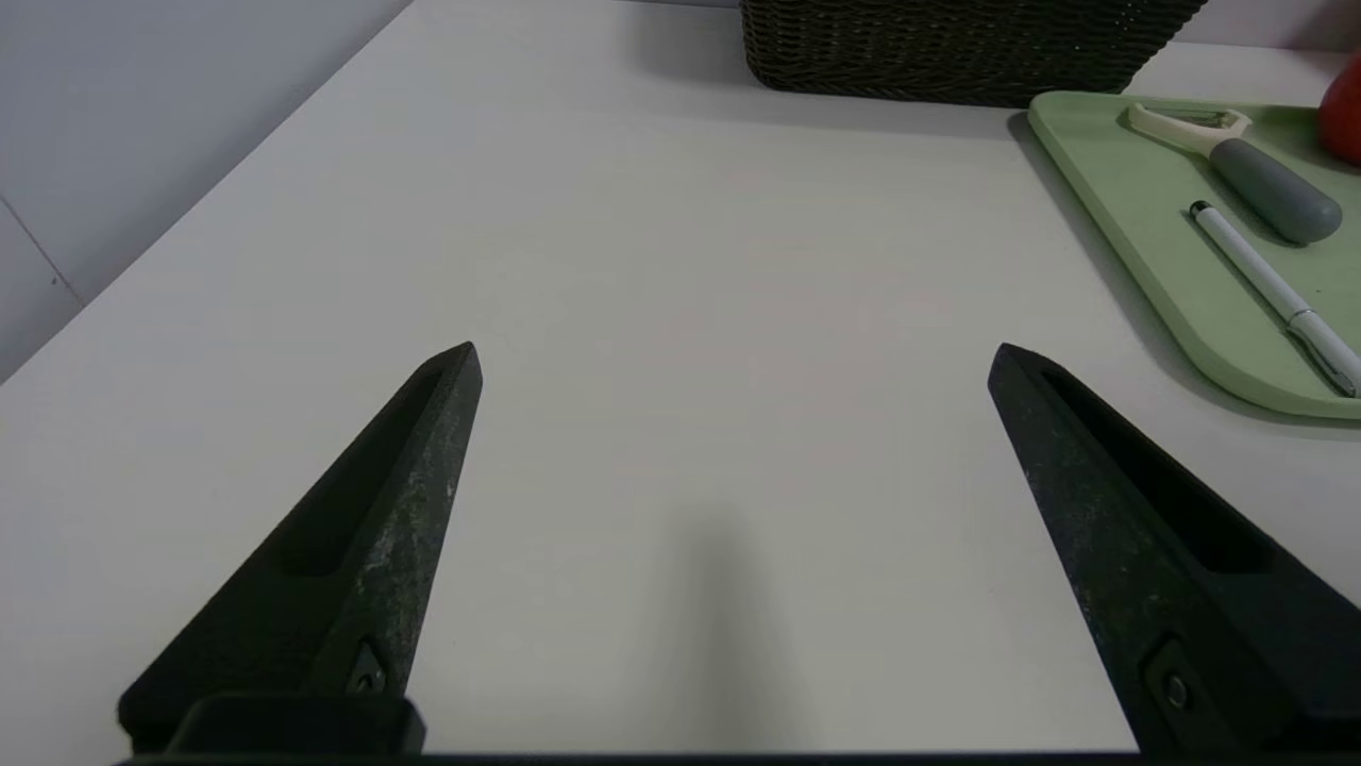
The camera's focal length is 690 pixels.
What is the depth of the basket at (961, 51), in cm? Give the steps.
Actual span ≈ 24.0 cm
Edges: (746, 53), (1154, 53)
Apparent span = 1154 − 746 = 408 px
Depth = focal length × actual span ÷ apparent span = 690 × 24.0 ÷ 408 = 40.6 cm
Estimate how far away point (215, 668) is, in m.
0.06
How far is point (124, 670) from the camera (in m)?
0.17
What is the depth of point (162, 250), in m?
0.30
